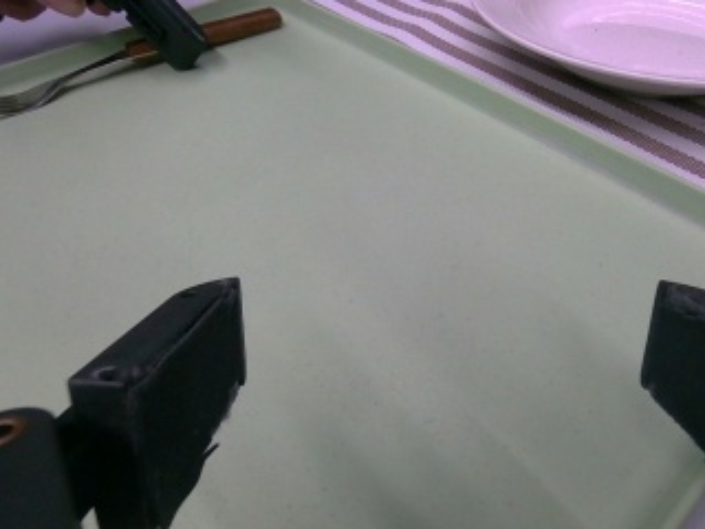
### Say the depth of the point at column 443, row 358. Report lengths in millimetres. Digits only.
150

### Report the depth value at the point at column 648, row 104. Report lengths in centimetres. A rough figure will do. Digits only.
23

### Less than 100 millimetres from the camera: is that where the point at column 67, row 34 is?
No.

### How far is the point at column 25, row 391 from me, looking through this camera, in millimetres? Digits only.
162

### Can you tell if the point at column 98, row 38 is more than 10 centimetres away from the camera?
Yes.

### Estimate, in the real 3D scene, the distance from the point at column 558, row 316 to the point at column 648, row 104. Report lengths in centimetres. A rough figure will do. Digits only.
15

